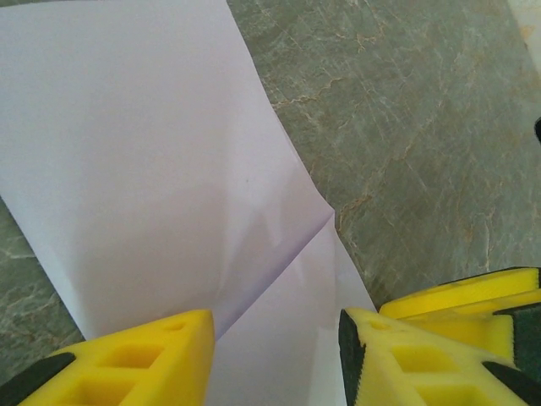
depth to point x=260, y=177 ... 13 centimeters
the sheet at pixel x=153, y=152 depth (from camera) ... 11 centimeters
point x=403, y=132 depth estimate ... 20 centimeters
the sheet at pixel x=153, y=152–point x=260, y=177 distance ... 4 centimeters
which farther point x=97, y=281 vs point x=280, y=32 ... Point x=280, y=32
